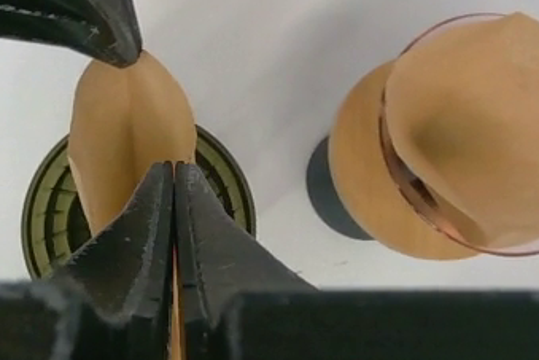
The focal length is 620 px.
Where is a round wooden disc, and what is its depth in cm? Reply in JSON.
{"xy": [360, 176], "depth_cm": 35.4}
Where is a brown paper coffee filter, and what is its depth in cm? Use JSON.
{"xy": [501, 120], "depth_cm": 32.7}
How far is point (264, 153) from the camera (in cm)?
49.7
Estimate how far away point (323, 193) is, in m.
0.473
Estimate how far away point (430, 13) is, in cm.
53.0
